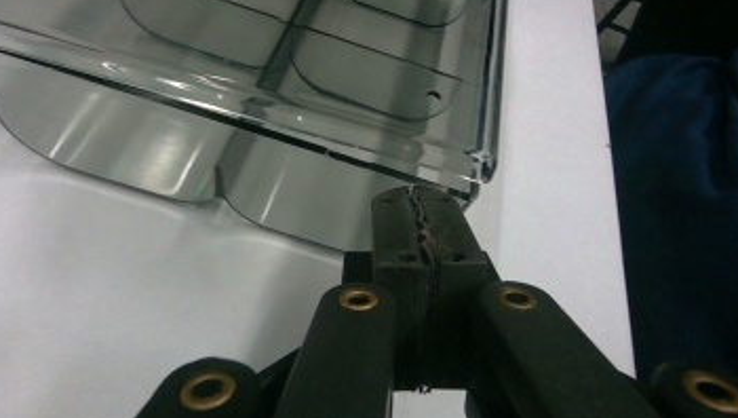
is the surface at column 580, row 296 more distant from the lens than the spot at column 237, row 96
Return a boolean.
True
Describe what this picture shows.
A dark gripper with closed jaws is next to the corner of a clear, see-through object with rounded compartments on a white surface.
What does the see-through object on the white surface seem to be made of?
It seems to be made of clear plastic.
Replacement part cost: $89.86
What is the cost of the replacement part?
$89.86
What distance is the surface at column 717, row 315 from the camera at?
Depth: 157 mm.
